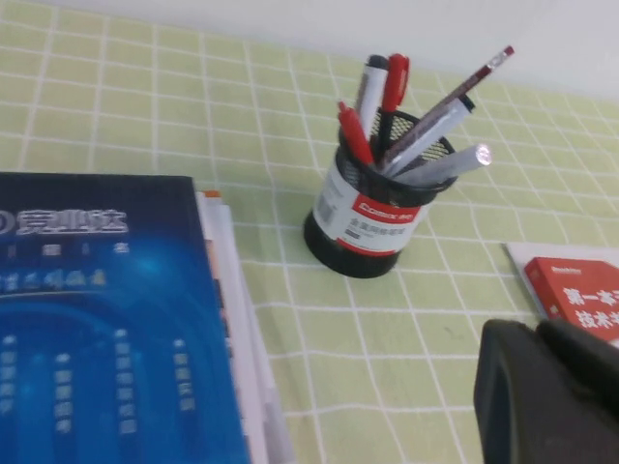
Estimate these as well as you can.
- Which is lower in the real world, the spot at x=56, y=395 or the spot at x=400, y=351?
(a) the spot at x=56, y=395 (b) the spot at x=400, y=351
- b
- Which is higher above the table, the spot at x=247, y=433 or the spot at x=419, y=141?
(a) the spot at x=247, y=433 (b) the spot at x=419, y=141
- b
